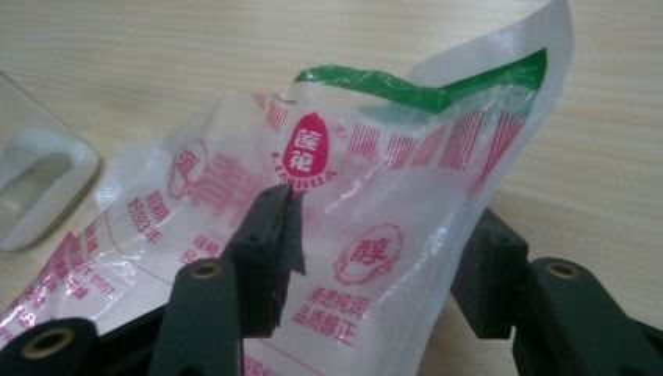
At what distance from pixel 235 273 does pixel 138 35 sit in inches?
12.38

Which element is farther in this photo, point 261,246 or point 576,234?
point 576,234

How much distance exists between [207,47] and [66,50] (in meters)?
0.161

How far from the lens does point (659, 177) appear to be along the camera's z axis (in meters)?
0.129

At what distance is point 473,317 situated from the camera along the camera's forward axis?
7.8cm

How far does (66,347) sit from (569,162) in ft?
0.554

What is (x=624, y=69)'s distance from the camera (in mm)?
161

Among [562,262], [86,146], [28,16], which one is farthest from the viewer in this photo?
[28,16]

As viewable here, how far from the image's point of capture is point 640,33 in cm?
17.1

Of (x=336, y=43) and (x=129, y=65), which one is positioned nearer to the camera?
(x=336, y=43)

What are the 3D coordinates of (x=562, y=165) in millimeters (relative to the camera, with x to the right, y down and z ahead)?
(96, -10, 140)

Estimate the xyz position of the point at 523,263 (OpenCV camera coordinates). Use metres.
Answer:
(0.040, 0.016, 0.070)

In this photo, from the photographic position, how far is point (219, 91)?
0.222 meters

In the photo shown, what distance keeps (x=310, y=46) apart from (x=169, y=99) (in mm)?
102

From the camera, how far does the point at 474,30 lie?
0.201 m

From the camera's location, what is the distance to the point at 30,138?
6.62 inches

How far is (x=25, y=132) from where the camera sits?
165 mm

